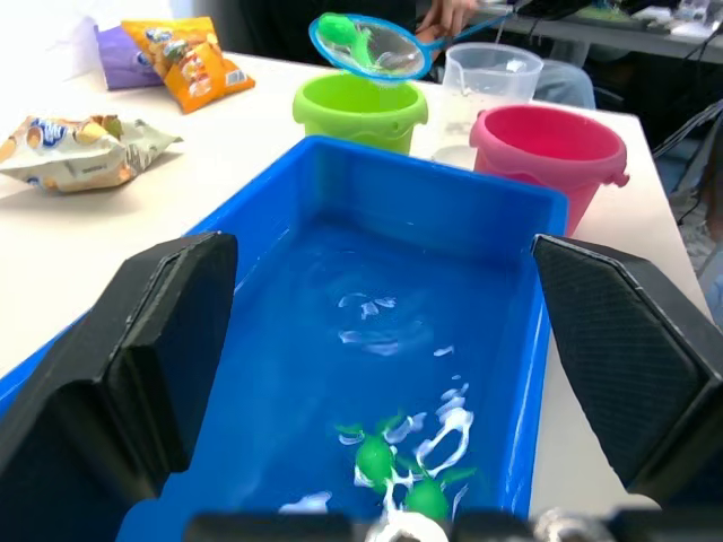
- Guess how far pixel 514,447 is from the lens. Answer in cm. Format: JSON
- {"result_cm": 16.5}
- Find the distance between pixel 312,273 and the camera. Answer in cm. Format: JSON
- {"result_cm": 33.0}
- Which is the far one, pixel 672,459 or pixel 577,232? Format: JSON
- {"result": "pixel 577,232"}
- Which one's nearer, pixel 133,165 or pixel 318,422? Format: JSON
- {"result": "pixel 318,422"}
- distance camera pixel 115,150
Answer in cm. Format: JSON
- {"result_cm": 41.0}
